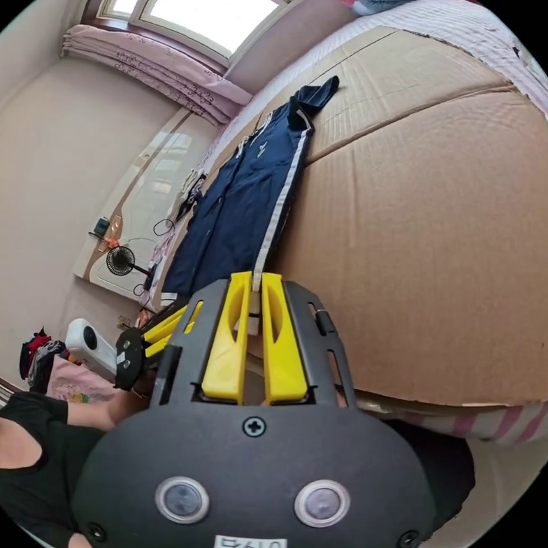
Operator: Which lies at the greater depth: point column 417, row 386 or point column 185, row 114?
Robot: point column 185, row 114
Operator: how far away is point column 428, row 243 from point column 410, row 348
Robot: 76 millimetres
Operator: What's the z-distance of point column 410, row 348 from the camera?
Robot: 109 millimetres
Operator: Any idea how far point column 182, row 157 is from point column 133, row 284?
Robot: 1411 millimetres
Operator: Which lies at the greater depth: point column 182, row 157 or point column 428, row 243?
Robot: point column 182, row 157
